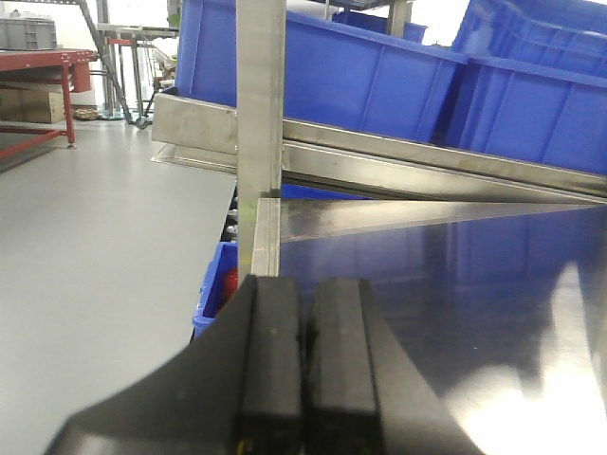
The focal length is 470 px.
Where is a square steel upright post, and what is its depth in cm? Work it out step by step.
Pixel: (261, 95)
Edge pixels: (238, 140), (282, 140)
Apparent size = 282 - 238 = 44 px
Actual size ≈ 5.8 cm
Depth = focal length × actual size / apparent size = 470 × 5.8 / 44 = 62.0 cm
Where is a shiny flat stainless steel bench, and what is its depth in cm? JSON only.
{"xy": [427, 285], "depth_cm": 41.2}
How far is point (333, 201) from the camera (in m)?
0.641
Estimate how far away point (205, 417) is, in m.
0.064
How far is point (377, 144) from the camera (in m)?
0.682
